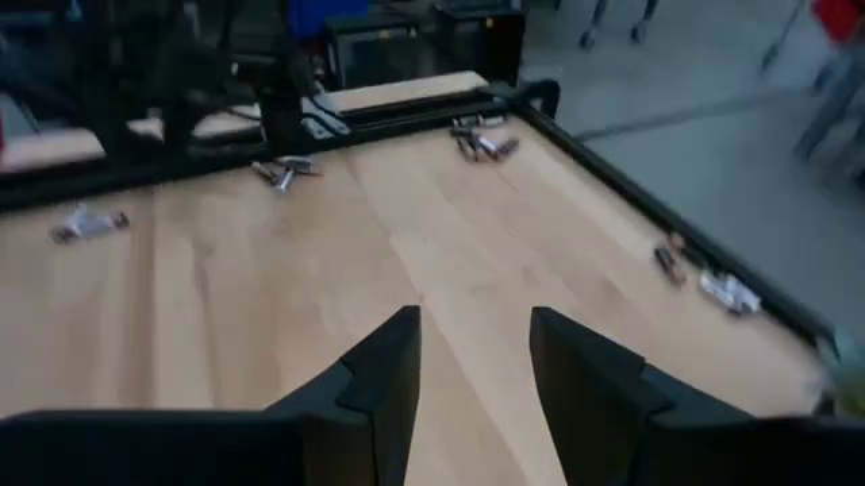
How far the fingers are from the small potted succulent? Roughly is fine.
32 cm away.
